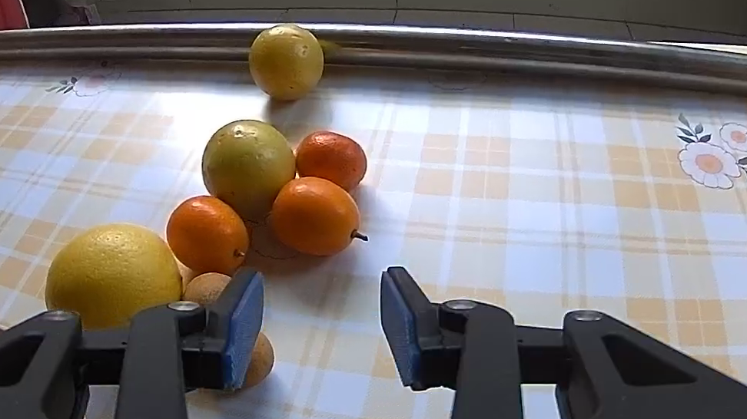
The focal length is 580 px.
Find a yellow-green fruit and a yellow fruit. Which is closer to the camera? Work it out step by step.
Yellow-green fruit: at (114, 271), depth ≈ 21.1 cm
Yellow fruit: at (284, 56), depth ≈ 34.4 cm
Comparison: 21.1 < 34.4
Closer: yellow-green fruit
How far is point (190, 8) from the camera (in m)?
1.609
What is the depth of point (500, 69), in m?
0.350
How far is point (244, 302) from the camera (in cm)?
11.4
